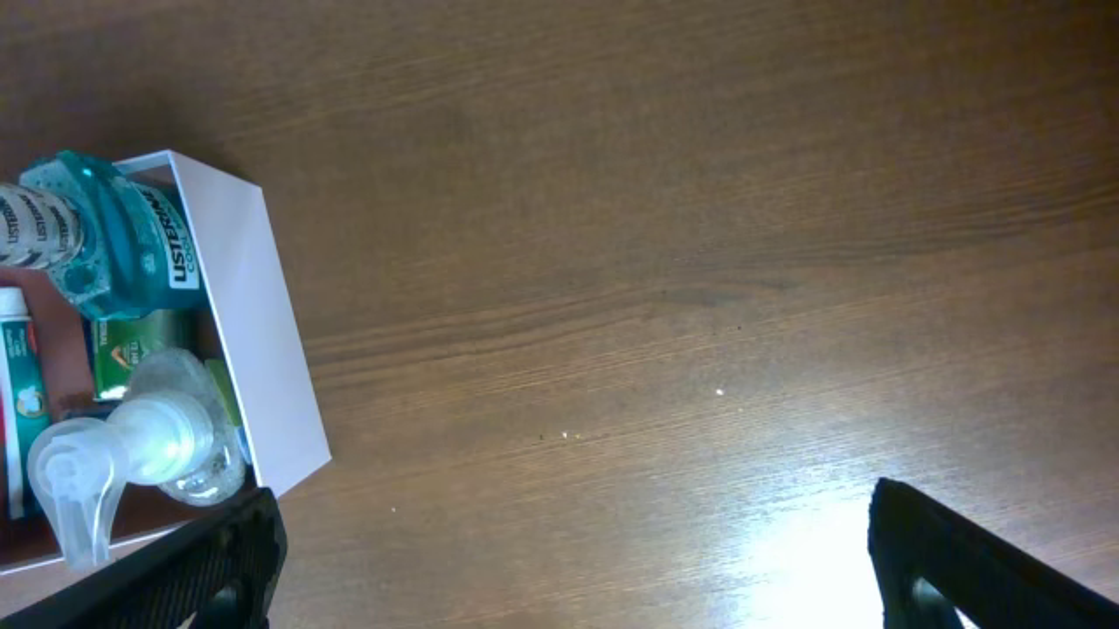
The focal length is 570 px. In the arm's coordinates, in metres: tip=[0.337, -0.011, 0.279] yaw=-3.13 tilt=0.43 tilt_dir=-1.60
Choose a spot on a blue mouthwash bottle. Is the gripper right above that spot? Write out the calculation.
Blue mouthwash bottle: pixel (95, 228)
Spot straight below the gripper: (547, 366)
Offset right in the image: about -0.198 m
Offset up in the image: about 0.071 m
Image right, in the arm's axes = (cos(yaw), sin(yaw)) = (cos(-3.13), sin(-3.13)) = (-1.000, -0.012)
Image up, in the arm's axes = (-sin(yaw), cos(yaw)) = (0.012, -1.000)
Move = offset right * image right + offset up * image up = -0.198 * (-1.000, -0.012) + 0.071 * (0.012, -1.000) = (0.199, -0.069) m
New position = tip + move = (0.337, -0.011) + (0.199, -0.069) = (0.536, -0.080) m
Distance to move = sqrt(0.199^2 + (-0.069)^2) = 0.211 m
Lined up (within 0.02 m)? 0.211 >= 0.02, so no
